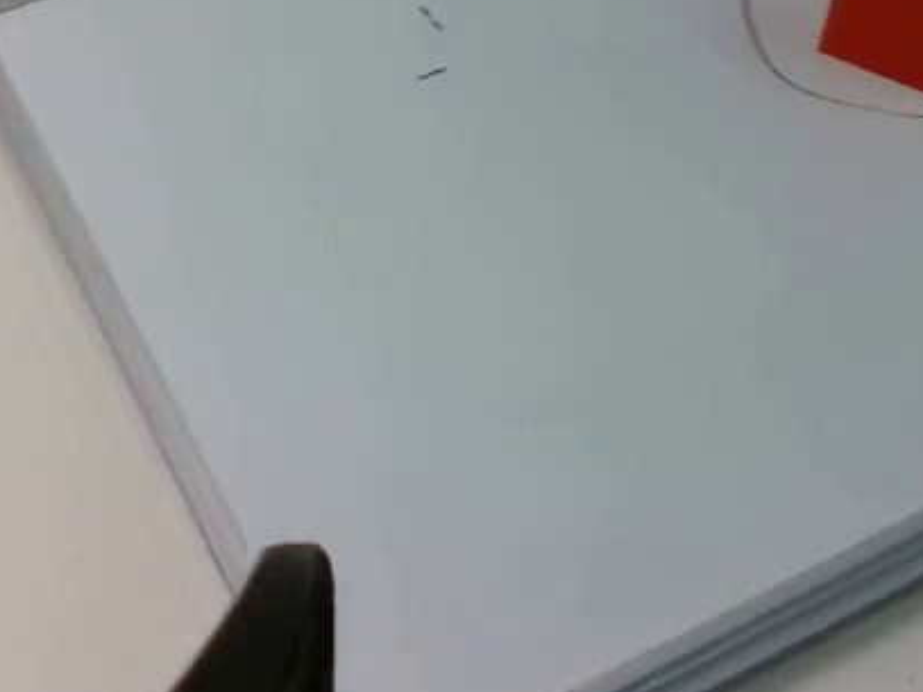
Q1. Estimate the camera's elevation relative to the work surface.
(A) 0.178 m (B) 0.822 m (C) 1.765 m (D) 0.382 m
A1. (D)

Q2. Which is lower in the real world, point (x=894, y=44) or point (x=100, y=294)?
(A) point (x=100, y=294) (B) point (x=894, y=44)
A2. (A)

